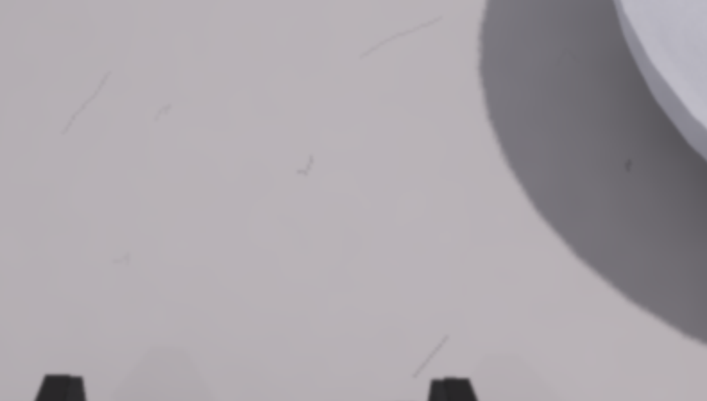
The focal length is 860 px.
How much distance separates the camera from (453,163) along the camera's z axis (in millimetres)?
186

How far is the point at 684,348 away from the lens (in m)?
0.172

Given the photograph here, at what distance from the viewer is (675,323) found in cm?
17.4

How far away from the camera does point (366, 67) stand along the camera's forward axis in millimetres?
196

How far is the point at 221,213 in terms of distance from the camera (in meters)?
0.178
